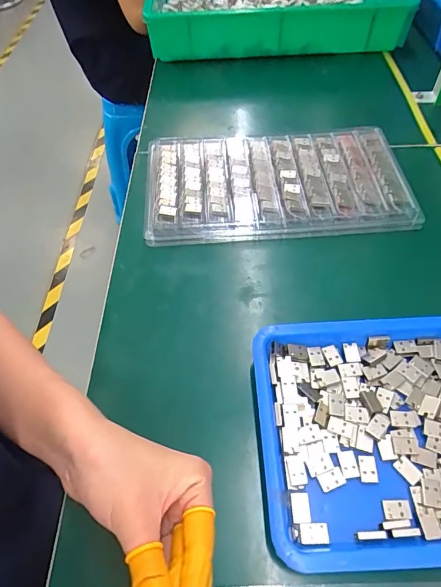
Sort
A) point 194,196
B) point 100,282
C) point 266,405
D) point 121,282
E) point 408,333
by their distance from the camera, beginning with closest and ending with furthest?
1. point 266,405
2. point 408,333
3. point 121,282
4. point 194,196
5. point 100,282

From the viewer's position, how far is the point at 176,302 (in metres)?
0.397

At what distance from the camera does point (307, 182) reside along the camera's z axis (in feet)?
1.518

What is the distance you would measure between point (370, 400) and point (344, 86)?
0.492 metres

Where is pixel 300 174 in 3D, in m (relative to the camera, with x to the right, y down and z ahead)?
(0.093, -0.140, 0.471)

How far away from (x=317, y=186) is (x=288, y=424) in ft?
0.908

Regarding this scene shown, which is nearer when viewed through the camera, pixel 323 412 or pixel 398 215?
pixel 323 412

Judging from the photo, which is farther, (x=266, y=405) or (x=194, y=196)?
(x=194, y=196)

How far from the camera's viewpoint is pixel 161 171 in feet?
1.604

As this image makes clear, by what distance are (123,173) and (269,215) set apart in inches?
44.15

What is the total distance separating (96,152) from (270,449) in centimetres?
184.4

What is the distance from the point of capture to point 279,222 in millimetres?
435

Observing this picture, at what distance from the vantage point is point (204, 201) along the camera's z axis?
1.499ft

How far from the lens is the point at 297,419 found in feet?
1.001

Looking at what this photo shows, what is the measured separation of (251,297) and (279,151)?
21.6 centimetres

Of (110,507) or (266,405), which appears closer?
(110,507)

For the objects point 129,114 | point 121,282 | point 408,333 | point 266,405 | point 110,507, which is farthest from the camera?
point 129,114

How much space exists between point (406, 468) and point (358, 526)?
55 millimetres

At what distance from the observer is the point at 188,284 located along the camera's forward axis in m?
0.408

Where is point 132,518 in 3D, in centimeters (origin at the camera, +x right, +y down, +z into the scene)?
(-4.7, 12.0, 21.6)

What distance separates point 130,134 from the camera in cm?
129.1

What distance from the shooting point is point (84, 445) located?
0.238 metres

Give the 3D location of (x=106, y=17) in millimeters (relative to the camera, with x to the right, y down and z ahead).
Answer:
(-270, -651, 953)
